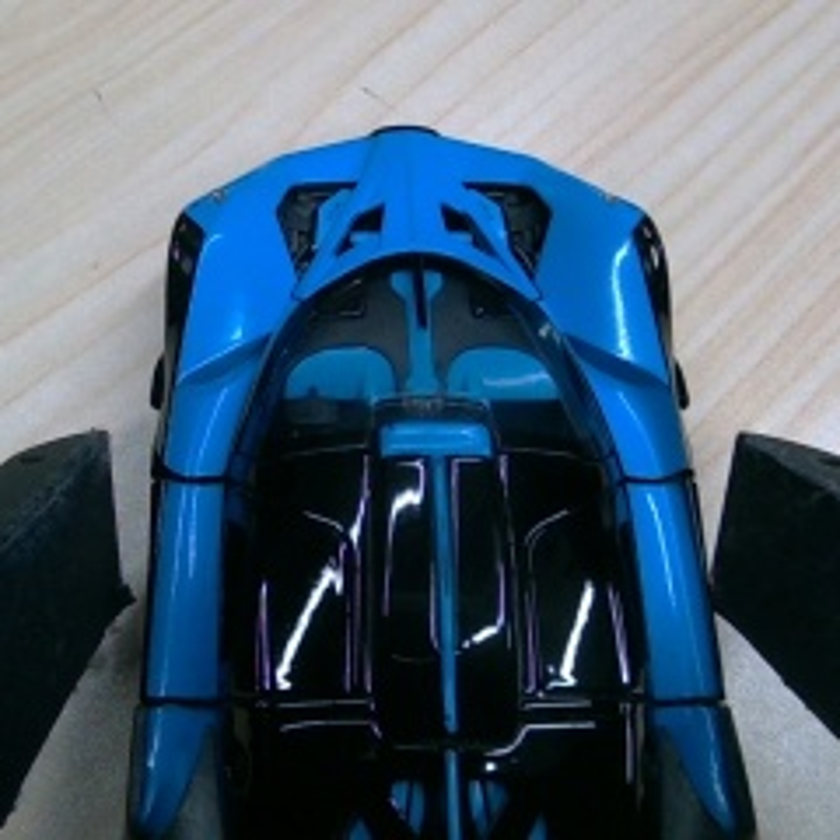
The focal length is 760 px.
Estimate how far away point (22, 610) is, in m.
0.07
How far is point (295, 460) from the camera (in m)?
0.08
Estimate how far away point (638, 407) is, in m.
0.08
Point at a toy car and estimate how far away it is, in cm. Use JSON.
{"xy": [428, 649], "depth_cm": 7.1}
